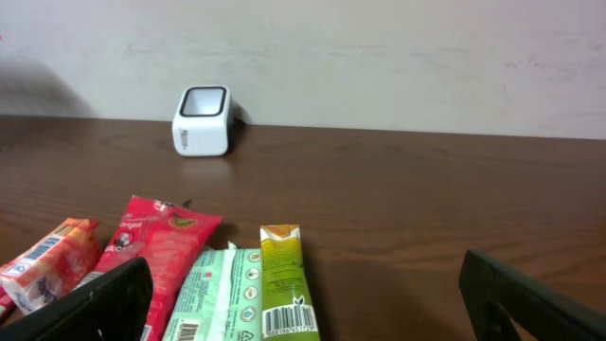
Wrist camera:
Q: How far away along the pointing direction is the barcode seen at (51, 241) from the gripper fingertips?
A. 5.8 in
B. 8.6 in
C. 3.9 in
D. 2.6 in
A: A. 5.8 in
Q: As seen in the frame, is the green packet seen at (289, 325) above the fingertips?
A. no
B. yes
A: A. no
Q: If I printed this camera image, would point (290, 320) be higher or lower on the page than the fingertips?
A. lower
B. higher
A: A. lower
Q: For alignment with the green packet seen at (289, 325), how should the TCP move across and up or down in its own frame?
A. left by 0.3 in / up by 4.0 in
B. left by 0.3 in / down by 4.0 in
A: B. left by 0.3 in / down by 4.0 in
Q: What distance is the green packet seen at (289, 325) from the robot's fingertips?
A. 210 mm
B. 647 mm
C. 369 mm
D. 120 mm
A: D. 120 mm
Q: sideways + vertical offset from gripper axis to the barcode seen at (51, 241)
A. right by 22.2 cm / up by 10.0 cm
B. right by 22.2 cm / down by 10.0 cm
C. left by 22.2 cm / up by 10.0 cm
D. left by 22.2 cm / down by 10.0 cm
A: D. left by 22.2 cm / down by 10.0 cm
